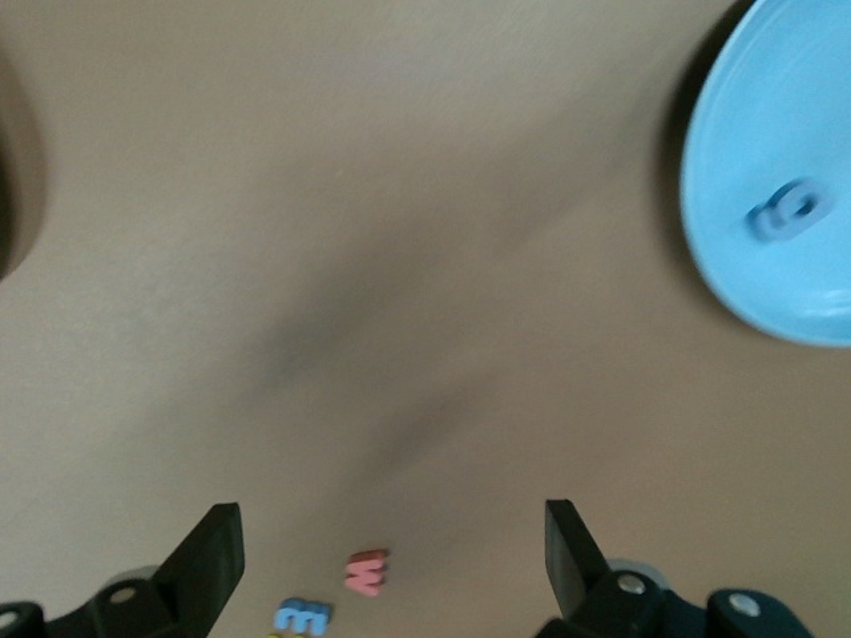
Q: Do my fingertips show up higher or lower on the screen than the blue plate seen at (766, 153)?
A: lower
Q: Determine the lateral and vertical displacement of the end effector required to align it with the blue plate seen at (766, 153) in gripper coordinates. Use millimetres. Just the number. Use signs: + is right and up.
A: 178, 131
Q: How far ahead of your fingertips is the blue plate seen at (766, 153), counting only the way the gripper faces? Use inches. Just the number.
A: 4.0
